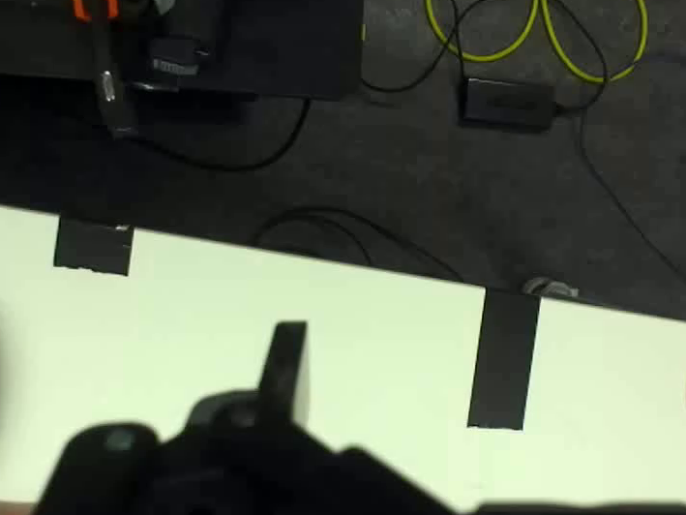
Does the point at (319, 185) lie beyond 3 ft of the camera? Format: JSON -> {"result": true}
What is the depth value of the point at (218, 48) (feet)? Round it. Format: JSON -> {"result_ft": 2}
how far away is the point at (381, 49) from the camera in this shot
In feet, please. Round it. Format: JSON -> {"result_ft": 4}
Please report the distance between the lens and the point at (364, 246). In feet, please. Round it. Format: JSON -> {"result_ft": 4}
